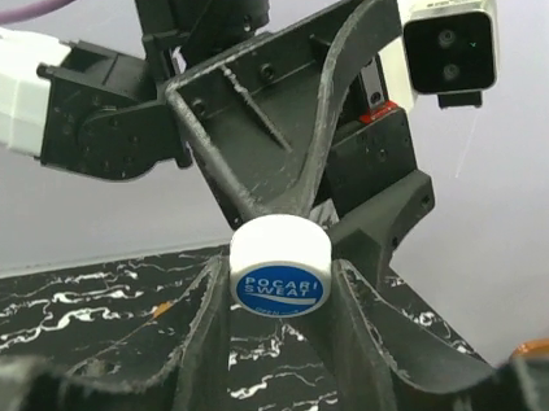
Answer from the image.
<question>Range to the point at (358, 157)?</question>
<answer>Around 23.3 centimetres.</answer>
<question>What is the distance between the camera and the point at (240, 250)?</question>
<answer>Around 13.9 centimetres.</answer>
<question>Quick one: depth of the point at (351, 61)?</question>
<answer>Around 19.4 centimetres.</answer>
<question>What's the range from the camera to the point at (523, 70)?</question>
<answer>Around 71.5 centimetres.</answer>
